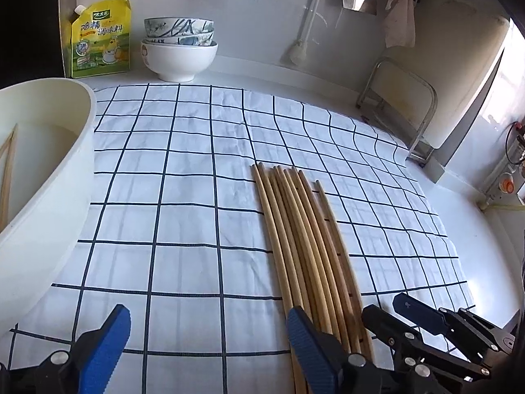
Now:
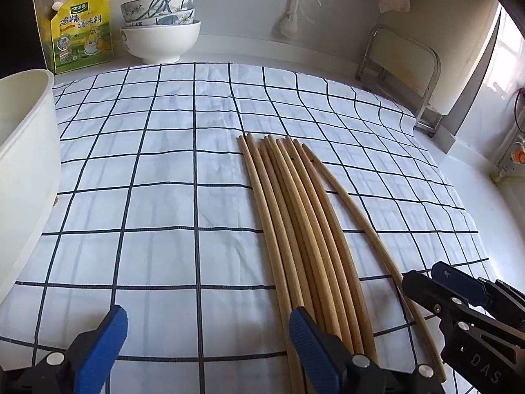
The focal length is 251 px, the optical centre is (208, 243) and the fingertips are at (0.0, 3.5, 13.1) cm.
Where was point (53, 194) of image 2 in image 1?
[88, 204]
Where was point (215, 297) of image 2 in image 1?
[234, 305]
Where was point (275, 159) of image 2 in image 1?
[282, 188]
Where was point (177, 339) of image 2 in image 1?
[203, 337]
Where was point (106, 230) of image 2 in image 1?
[139, 242]
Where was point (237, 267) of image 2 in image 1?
[252, 281]
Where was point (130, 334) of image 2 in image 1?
[164, 333]
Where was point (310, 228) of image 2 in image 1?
[310, 250]
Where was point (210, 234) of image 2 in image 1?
[230, 252]
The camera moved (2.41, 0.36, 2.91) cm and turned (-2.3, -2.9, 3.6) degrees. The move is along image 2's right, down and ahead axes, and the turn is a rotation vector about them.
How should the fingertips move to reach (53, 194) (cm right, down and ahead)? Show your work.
Match in image 1: (88, 204)
Lens distortion: too large to triangulate
Estimated depth: about 14.9 cm
Right of the camera: about -10.9 cm
Down from the camera: about -3.4 cm
Offset = (right, down, depth) - fingertips = (-10.9, -3.4, 14.9) - (0.0, 3.5, 13.1) = (-10.9, -6.9, 1.8) cm
Would closing now pinch that exact spot? no
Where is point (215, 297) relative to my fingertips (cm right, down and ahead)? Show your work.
Match in image 1: (234, 305)
Lens distortion: small
Without the rotation = (234, 305) rotated by (2.3, 2.9, -3.6) degrees = (250, 293)
Shift in x = 250 - 215 = 35 px
Pixels from centre = 250 - 208 = 42 px
Depth = (focal length * move right - pixels from centre * move ahead) / shift = (251 * 2.41 - 42 * 2.91) / 35 = (604.91 - 122.22) / 35 = 482.69 / 35 = 13.8 cm
Right of the camera = (x - centre x) * depth / focal length = (215 - 208) * 13.8 / 251 = 0.4 cm
Down from the camera = (y - centre y) * depth / focal length = (297 - 243) * 13.8 / 251 = 3.0 cm
Offset = (right, down, depth) - fingertips = (0.4, 3.0, 13.8) - (0.0, 3.5, 13.1) = (0.4, -0.5, 0.7) cm
Would closing now pinch that exact spot? maybe
